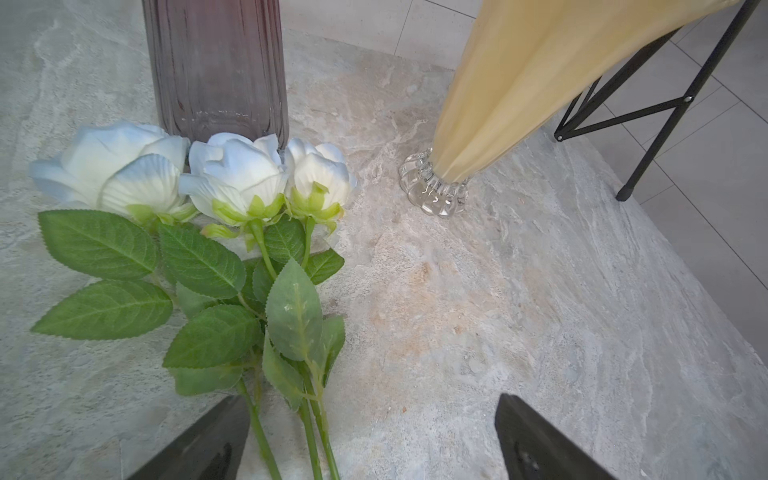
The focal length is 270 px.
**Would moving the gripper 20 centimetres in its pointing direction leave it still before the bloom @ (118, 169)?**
no

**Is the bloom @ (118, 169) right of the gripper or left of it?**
left

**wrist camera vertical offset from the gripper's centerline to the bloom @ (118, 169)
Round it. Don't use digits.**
six centimetres up

